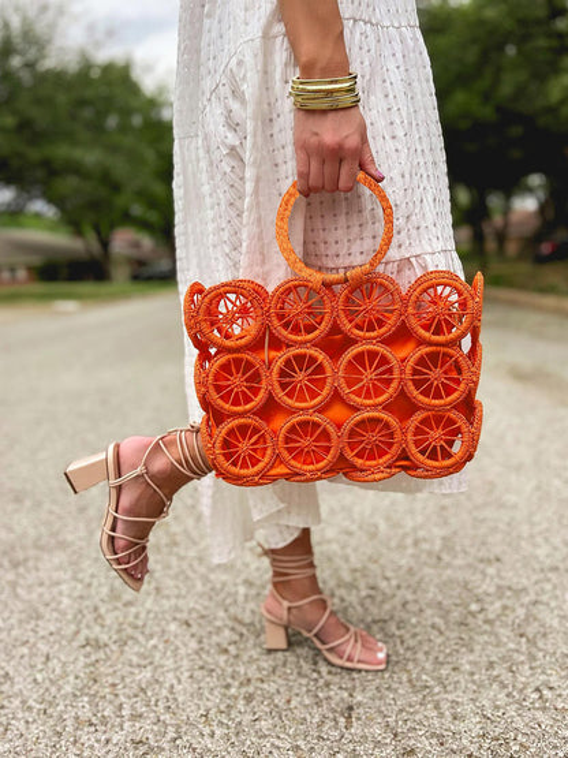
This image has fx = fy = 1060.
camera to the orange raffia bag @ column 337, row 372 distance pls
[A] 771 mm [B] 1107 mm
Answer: B
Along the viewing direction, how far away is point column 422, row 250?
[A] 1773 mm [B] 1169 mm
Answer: B
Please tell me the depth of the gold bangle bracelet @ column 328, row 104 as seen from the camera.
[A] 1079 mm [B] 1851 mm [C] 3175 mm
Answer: A
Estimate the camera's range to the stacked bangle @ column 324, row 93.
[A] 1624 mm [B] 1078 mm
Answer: B
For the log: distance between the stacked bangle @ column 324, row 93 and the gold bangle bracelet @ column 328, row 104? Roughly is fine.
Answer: 12 mm
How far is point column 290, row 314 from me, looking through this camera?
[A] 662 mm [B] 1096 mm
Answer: B
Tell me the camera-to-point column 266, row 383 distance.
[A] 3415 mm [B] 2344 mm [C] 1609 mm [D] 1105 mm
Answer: D
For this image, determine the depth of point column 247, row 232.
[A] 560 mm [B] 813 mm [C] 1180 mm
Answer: C
